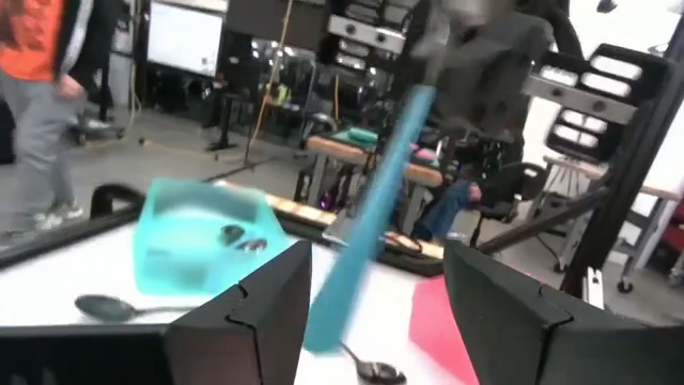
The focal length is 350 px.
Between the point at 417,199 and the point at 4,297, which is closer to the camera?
the point at 4,297

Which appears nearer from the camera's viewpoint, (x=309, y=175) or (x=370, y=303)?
(x=370, y=303)

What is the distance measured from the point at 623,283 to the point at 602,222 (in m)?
3.551

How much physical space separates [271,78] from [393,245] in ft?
13.006

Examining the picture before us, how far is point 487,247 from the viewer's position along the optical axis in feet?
1.946

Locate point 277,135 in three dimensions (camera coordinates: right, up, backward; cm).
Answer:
(-92.1, 81.8, -467.2)

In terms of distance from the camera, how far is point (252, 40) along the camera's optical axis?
4589 mm

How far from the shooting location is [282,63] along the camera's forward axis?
4283 mm

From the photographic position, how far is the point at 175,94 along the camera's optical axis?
488.1 cm

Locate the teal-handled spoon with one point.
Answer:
[368,214]

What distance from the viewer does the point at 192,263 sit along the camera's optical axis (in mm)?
405

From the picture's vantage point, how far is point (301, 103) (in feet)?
14.155

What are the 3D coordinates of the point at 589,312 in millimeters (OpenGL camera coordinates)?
(44, -21, -62)

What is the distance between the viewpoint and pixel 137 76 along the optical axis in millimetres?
4714

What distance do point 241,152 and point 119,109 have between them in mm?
1693

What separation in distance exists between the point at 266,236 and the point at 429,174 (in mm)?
1408

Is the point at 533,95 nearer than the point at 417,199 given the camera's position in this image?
Yes

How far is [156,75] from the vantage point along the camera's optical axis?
15.879ft
